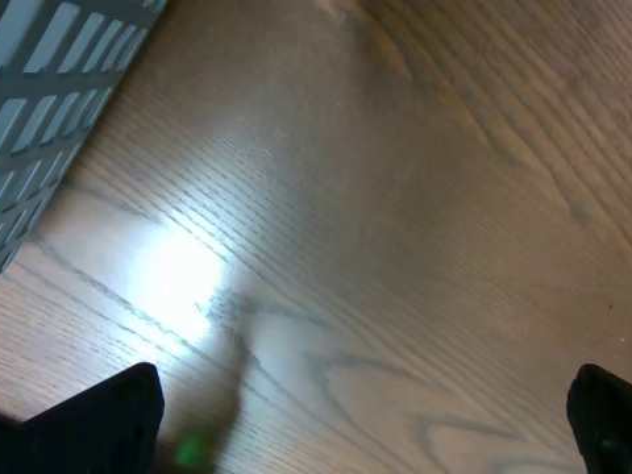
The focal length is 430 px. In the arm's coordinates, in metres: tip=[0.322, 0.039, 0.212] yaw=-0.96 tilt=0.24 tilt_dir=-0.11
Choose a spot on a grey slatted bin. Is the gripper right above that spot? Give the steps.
Grey slatted bin: pixel (19, 91)
Spot straight below the gripper: (314, 200)
Gap right in the picture ≈ -0.110 m
Gap up in the picture ≈ 0.067 m
Picture right, in the arm's axes = (cos(yaw), sin(yaw)) = (cos(-0.96), sin(-0.96)) = (0.574, -0.819)
Picture up, in the arm's axes = (-sin(yaw), cos(yaw)) = (0.819, 0.574)
Move = gap right × picture right + gap up × picture up = -0.110 × (0.574, -0.819) + 0.067 × (0.819, 0.574) = (-0.008, 0.129) m
Target = tip + move = (0.322, 0.039) + (-0.008, 0.129) = (0.314, 0.168) m
Length of the move = √((-0.008)² + 0.129²) = 0.129 m
Lined up (within 0.02 m)? 0.129 ≥ 0.02, so no
